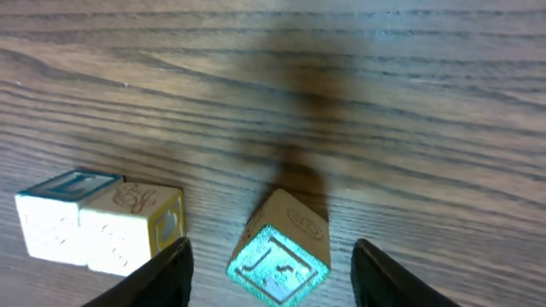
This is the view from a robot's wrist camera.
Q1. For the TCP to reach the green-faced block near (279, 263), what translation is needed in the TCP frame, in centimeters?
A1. 0.3 centimeters to the right, 0.7 centimeters down, 0.2 centimeters forward

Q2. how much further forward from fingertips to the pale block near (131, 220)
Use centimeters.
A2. 1.4 centimeters

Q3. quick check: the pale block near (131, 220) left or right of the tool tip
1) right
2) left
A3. 2

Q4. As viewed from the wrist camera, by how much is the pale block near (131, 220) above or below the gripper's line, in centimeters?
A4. 0.3 centimeters up

